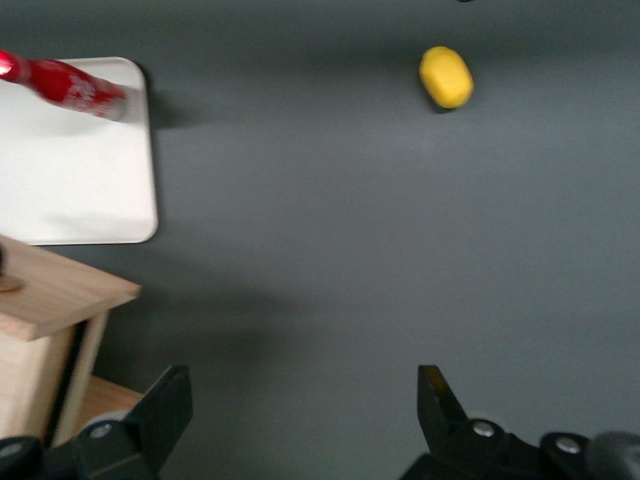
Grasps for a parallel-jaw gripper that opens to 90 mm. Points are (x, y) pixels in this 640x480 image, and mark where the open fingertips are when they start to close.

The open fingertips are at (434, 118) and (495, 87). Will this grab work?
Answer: No

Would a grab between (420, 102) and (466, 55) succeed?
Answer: Yes

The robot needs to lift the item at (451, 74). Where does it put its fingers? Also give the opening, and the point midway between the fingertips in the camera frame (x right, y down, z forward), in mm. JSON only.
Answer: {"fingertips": [[419, 93], [467, 65]], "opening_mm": 70, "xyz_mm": [156, -211, 502]}

